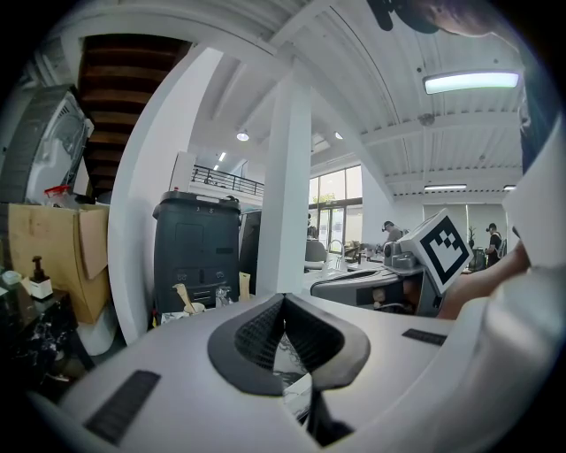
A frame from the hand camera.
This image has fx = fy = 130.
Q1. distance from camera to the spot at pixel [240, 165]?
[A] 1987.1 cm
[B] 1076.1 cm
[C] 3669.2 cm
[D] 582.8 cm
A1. D

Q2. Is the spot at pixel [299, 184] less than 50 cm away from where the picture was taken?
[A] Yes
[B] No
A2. B

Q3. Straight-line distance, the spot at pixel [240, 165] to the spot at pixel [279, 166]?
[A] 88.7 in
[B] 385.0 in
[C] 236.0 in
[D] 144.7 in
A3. C

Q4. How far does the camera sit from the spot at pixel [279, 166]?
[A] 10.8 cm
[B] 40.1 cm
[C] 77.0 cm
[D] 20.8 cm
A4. C

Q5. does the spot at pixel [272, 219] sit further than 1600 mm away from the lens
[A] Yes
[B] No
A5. B

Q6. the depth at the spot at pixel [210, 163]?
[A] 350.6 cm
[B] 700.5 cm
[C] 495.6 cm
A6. C

